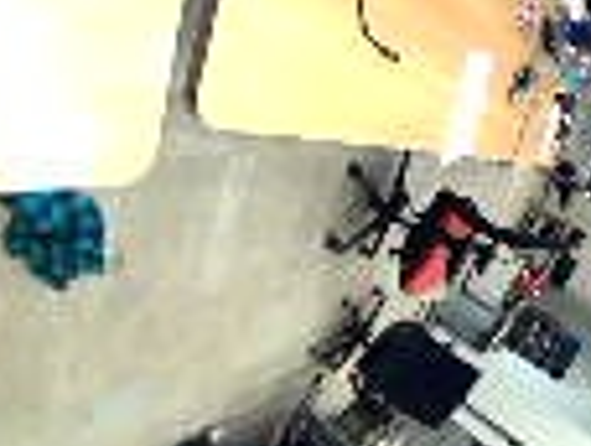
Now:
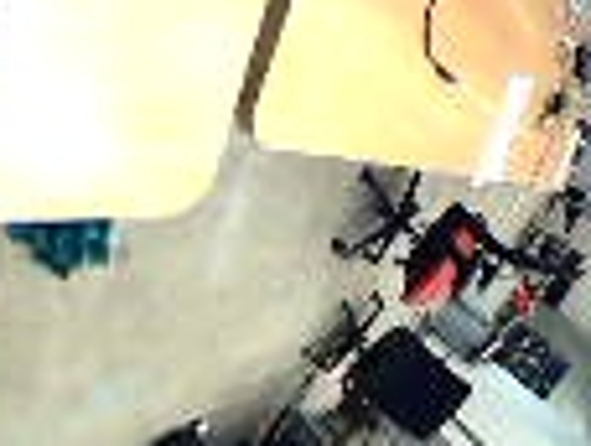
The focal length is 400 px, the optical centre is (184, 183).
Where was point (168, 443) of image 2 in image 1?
out of view
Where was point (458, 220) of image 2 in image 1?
[447, 205]
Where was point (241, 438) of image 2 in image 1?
[256, 443]
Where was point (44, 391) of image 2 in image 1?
[53, 406]
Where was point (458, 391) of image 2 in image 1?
[466, 375]
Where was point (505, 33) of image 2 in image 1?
[446, 10]
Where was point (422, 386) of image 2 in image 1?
[428, 372]
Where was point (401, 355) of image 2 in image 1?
[407, 346]
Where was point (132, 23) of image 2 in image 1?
[73, 26]
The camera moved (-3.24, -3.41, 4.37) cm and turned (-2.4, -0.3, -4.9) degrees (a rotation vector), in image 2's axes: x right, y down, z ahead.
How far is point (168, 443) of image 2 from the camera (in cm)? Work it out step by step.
Same point in image 1: out of view, so can't triangulate
Estimated depth ≈ 197.5 cm
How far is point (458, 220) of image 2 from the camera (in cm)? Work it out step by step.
Same point in image 1: (447, 205)
Lens distortion: too large to triangulate
Estimated depth ≈ 153.3 cm
